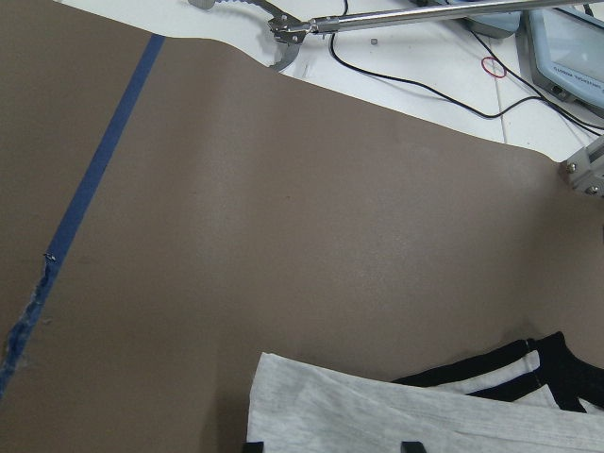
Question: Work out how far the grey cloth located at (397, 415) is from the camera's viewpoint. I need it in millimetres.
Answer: 233 mm

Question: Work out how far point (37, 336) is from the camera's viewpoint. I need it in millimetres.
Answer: 219 mm

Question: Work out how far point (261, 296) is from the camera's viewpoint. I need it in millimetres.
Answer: 263 mm

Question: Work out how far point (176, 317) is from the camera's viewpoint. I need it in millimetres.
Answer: 243 mm

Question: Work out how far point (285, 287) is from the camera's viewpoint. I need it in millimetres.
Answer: 270 mm

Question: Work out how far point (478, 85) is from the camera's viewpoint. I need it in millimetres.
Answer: 616 mm

